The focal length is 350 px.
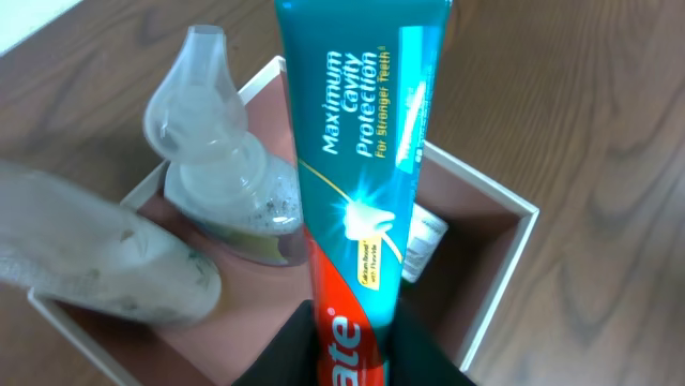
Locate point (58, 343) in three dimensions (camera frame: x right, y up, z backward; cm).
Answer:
(-19.7, -10.3, -23.6)

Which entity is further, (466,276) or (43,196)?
(466,276)

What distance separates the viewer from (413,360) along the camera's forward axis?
6.3 centimetres

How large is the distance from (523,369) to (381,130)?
259mm

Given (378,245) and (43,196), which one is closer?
(378,245)

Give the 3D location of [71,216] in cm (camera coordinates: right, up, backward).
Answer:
(-7.7, -0.6, -9.6)

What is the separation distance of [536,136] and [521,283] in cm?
14.3

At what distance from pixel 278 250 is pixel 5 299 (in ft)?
0.690

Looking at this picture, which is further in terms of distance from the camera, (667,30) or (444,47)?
(667,30)

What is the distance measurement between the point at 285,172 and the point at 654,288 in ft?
1.011

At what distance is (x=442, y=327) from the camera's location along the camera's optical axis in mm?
241

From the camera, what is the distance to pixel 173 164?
0.560 ft

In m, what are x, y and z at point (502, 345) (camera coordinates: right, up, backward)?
(0.115, -0.111, -0.252)

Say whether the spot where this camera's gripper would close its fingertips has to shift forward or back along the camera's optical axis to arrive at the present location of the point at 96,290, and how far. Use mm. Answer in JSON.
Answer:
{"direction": "forward", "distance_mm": 25}

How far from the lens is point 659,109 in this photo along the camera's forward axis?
1.145 feet

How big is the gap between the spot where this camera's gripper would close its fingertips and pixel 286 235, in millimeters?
93

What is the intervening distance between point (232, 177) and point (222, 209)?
0.017 m

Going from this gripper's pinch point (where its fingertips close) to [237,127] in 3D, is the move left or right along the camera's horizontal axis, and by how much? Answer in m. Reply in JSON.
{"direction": "left", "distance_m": 0.041}

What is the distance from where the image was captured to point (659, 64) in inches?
14.69

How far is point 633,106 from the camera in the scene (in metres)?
0.349

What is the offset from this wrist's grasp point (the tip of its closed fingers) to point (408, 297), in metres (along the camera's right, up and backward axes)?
(0.048, -0.043, -0.162)

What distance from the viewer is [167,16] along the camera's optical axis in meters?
0.358

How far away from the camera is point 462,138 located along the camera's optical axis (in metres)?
0.321

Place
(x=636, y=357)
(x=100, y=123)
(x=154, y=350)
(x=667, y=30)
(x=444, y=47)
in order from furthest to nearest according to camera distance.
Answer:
(x=667, y=30) → (x=444, y=47) → (x=100, y=123) → (x=636, y=357) → (x=154, y=350)

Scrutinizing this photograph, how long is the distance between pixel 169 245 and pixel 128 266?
0.103ft

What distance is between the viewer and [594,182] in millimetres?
311

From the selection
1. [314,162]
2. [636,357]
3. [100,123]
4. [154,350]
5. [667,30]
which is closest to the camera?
[314,162]
